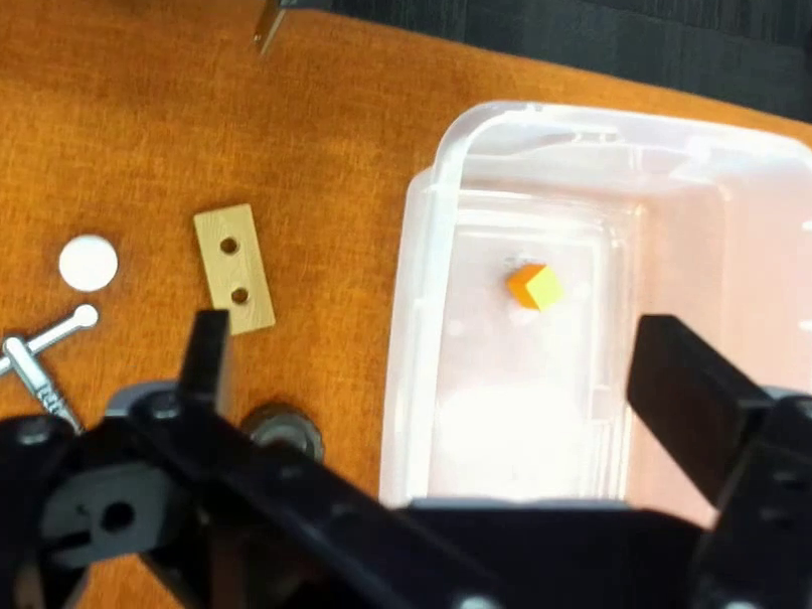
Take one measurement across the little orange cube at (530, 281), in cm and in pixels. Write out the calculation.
Real size ≈ 3.5 cm
Endpoints: (521, 267), (548, 308)
Apparent size = √((548 − 521)² + (308 − 267)²) = 49 px
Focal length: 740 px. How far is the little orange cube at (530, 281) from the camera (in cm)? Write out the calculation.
Distance = focal length × real size / apparent size = 740 × 3.5 / 49 = 52.9 cm
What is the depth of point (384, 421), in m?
0.536
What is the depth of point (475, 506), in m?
0.095
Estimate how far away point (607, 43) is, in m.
1.108
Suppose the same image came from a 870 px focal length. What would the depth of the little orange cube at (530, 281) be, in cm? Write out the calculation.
Distance = focal length × real size / apparent size = 870 × 3.5 / 49 = 62.1 cm
